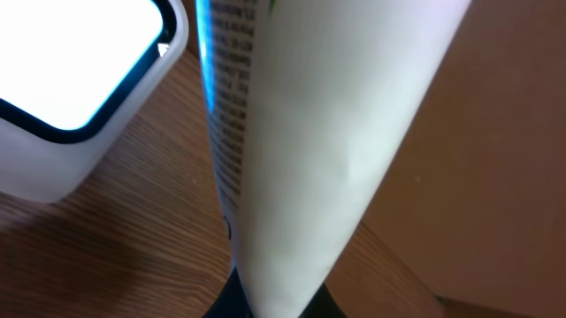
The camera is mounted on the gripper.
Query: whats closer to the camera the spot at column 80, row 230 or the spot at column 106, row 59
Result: the spot at column 106, row 59
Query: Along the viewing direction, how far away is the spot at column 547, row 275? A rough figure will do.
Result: 36 cm
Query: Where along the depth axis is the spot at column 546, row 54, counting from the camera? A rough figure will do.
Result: 16 cm
